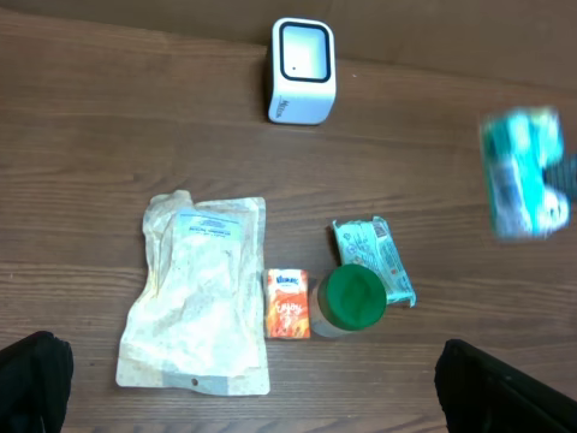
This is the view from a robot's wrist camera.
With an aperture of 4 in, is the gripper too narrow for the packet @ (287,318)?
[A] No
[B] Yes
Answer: [A] No
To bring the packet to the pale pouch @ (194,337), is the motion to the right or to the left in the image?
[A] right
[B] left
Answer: [B] left
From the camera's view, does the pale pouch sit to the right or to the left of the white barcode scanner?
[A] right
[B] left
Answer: [B] left
